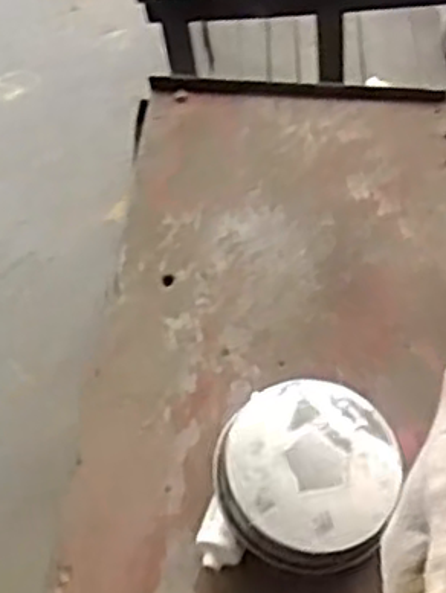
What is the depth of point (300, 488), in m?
0.676
